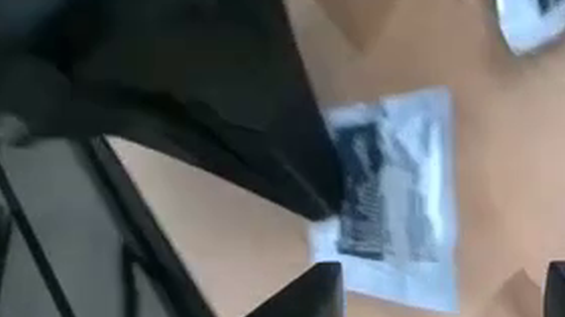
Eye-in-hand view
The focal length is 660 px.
Prompt: What's the camera's distance to the spot at (344,174) (centimetres)?
Response: about 17.9 centimeters

Prompt: What's the camera's distance to the spot at (535,146) (centimetres)?
Response: about 13.9 centimeters

Prompt: What's the camera's distance to the spot at (394,178) (centimetres)?
Response: about 16.6 centimeters

Prompt: What's the camera's distance to the spot at (408,136) (centimetres)?
Response: about 16.3 centimeters

Prompt: What's the camera's distance to the spot at (200,73) (centimetres)?
Response: about 16.0 centimeters

Prompt: What's the camera's distance to the spot at (329,116) (centimetres)?
Response: about 18.4 centimeters

Prompt: Distance of the spot at (297,112) from the lens (centimetres)?
Response: about 17.2 centimeters

